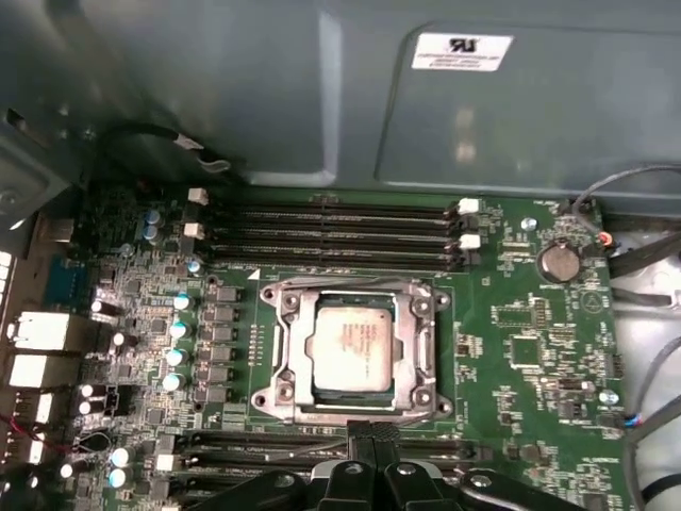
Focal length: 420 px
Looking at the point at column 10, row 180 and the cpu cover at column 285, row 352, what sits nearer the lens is the point at column 10, row 180.
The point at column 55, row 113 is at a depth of 177 millimeters.
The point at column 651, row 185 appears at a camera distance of 229 millimeters.
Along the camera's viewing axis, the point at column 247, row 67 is 156 millimeters out.
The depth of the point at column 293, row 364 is 215 millimeters.
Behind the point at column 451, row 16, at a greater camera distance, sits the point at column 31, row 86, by 34 millimeters.
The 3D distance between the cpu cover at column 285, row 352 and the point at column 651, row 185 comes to 219 millimeters.
